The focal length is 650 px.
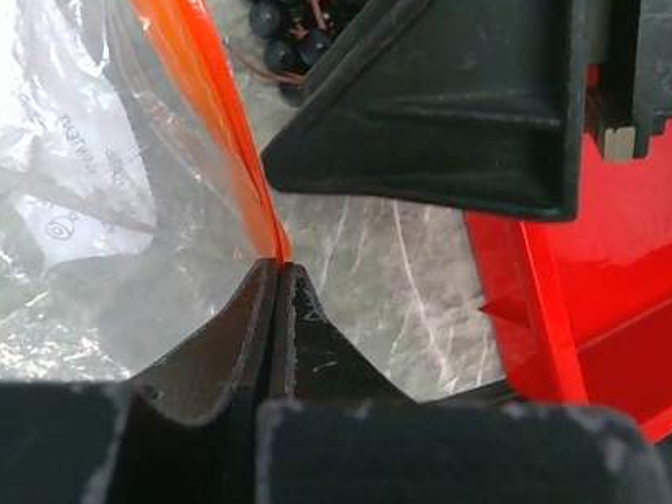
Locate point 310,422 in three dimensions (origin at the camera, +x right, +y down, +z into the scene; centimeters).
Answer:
(-0.1, 0.9, 3.3)

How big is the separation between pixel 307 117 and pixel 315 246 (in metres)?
0.178

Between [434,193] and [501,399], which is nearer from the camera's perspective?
[434,193]

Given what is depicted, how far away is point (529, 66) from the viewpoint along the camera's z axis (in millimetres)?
141

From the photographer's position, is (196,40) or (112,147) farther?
(112,147)

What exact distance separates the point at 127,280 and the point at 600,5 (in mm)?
235

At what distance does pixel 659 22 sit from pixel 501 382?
0.293 m

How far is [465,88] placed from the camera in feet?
0.486

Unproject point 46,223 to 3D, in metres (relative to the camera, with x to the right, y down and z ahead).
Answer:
(-0.131, -0.013, 0.285)

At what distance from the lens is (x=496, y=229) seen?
1.070ft

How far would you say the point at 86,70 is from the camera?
0.924ft

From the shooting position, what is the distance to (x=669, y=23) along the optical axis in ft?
0.434

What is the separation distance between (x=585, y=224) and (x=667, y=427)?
122mm

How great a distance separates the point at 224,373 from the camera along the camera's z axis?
0.278 ft

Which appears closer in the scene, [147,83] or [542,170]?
[542,170]

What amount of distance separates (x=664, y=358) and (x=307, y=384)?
0.362 meters

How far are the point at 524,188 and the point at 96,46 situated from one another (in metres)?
0.214

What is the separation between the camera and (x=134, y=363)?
31.0 centimetres

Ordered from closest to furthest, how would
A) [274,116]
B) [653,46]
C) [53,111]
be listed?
[653,46] → [53,111] → [274,116]

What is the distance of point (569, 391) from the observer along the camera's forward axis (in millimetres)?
311

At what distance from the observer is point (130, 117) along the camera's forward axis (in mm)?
291

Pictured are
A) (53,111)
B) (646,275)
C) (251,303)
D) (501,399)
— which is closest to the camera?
(251,303)

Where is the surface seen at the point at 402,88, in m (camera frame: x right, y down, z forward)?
(0.016, -0.039, 0.152)
